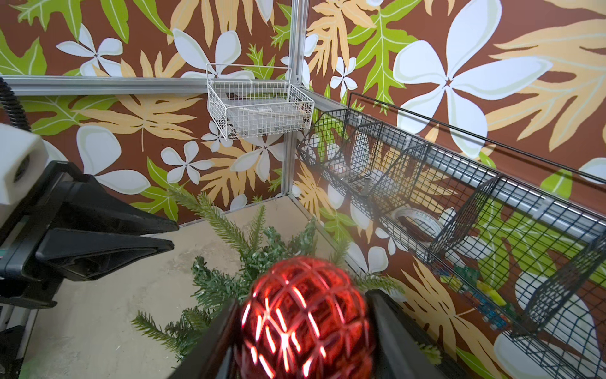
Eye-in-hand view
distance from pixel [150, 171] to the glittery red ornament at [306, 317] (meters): 0.71
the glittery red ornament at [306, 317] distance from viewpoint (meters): 0.07
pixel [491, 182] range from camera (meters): 0.31
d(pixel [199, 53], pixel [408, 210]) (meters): 0.61
